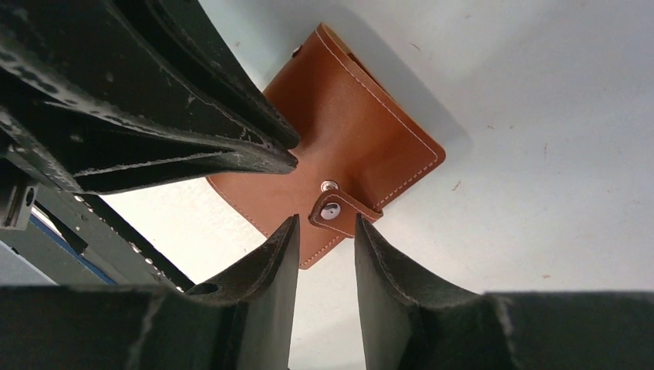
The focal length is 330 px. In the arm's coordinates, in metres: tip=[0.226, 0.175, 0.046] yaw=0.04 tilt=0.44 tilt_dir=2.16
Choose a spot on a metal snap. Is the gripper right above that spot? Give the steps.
Metal snap: at (330, 211)
Going straight down, the gripper lands at: (329, 215)
Offset right in the picture ≈ 0.000 m
Offset up in the picture ≈ 0.001 m
Picture right, in the arm's axes = (cos(yaw), sin(yaw)) = (cos(0.04), sin(0.04)) = (0.999, 0.040)
Picture up, in the arm's axes = (-sin(yaw), cos(yaw)) = (-0.040, 0.999)
Move = offset right · picture right + offset up · picture up = 0.000 · (0.999, 0.040) + 0.001 · (-0.040, 0.999) = (0.000, 0.001) m
Target = tip + move = (0.226, 0.175) + (0.000, 0.001) = (0.226, 0.176) m
Length of the move = √(0.000² + 0.001²) = 0.001 m
Lined up (within 0.02 m)? 0.001 < 0.02, so yes
